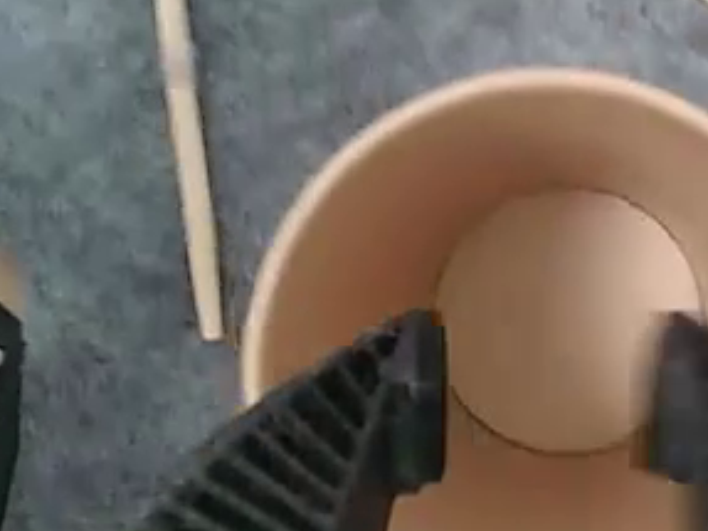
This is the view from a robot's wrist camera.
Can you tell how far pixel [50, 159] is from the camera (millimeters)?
Its depth is about 249 millimeters.
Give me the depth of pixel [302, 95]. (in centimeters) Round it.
Pixel [302, 95] sits about 24 centimeters away.
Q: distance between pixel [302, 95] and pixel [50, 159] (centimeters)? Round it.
Somewhere around 6 centimeters.
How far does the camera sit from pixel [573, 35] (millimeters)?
222 millimeters.
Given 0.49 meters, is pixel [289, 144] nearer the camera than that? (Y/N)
Y
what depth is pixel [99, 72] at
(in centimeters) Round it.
Roughly 25 centimeters.
